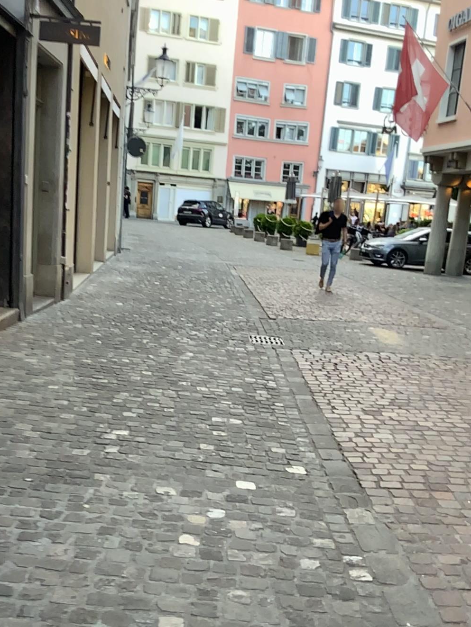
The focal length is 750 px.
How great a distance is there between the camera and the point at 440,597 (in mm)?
2704

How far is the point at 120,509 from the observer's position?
3199 mm

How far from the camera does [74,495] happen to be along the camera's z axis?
3.29m

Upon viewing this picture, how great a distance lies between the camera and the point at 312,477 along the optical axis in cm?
386

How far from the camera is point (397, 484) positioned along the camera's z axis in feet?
12.6

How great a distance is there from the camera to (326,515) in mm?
3369

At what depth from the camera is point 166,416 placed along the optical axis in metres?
4.64

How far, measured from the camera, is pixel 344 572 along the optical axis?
283 centimetres

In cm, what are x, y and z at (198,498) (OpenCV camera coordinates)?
(-17, 85, 341)

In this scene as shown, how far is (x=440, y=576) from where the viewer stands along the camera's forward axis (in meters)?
2.87
